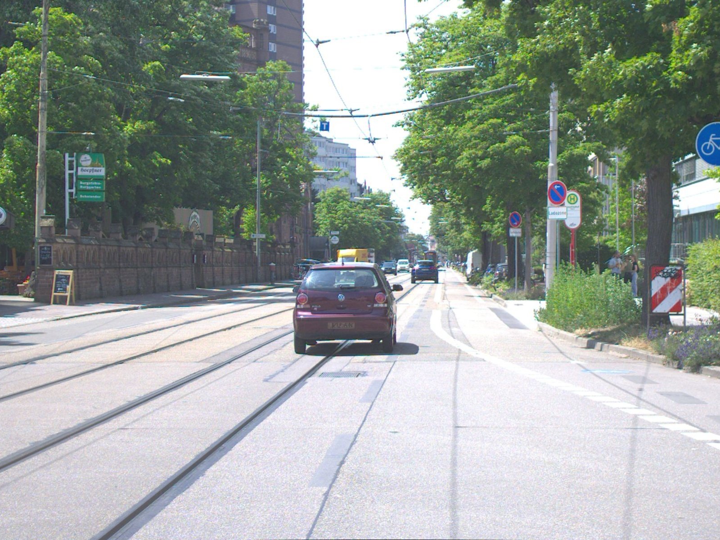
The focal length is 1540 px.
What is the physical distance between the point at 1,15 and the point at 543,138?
2272cm

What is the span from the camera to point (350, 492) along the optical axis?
10.1 m

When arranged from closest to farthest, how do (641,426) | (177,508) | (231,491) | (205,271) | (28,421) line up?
(177,508) → (231,491) → (641,426) → (28,421) → (205,271)

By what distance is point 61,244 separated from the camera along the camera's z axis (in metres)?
50.8

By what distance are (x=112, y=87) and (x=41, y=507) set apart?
158ft

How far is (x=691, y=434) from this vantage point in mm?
13368

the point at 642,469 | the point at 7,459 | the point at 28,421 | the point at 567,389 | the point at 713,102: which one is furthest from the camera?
the point at 713,102

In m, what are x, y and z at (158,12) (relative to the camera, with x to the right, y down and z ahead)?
(-8.40, -10.65, 64.15)

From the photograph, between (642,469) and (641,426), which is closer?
(642,469)

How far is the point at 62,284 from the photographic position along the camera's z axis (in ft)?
167

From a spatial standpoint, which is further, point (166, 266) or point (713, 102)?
point (166, 266)

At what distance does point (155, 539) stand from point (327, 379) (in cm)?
1205

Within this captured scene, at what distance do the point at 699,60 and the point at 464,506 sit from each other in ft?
40.2

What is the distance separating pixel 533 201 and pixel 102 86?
17.9 m

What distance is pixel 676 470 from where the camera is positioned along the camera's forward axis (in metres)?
11.0

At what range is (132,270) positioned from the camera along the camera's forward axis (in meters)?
60.9

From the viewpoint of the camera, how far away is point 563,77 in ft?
85.4

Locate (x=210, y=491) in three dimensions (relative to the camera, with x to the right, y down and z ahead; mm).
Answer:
(-997, 1469, 10300)

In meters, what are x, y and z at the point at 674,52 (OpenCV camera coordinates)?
(4.48, -3.08, 21.91)

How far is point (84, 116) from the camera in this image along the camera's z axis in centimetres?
5902

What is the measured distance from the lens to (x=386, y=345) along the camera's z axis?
24.6m

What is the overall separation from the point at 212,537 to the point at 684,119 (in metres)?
14.3

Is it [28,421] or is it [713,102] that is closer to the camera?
[28,421]
